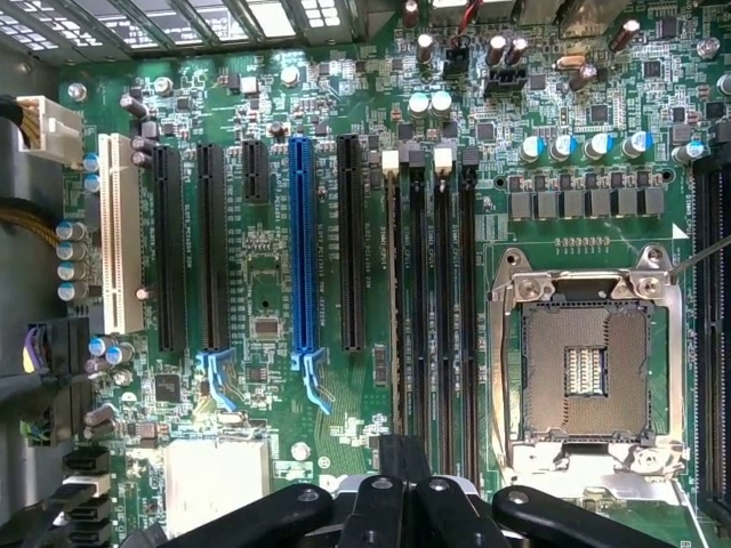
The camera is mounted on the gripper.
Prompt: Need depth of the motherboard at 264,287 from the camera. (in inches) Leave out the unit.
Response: 7.9

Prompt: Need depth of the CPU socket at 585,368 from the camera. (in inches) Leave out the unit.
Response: 7.3

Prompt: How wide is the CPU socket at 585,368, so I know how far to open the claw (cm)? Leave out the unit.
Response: 7.8

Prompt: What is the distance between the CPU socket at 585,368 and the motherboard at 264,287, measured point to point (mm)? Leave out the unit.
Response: 141

